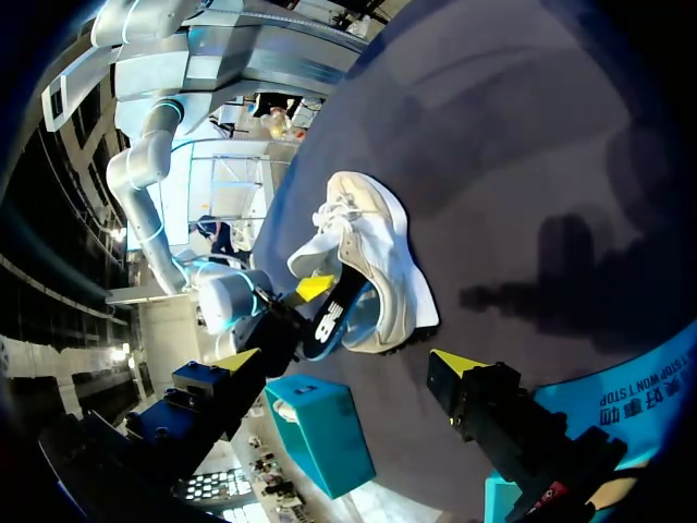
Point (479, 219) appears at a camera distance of 0.226 m.
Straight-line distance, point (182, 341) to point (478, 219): 7.860 m.
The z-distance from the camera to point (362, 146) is 0.377 m.
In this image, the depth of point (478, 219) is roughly 0.227 m.
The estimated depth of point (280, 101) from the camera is 2.014 m.
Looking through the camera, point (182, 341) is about 5.566 m away.
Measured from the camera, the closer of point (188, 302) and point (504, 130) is point (504, 130).
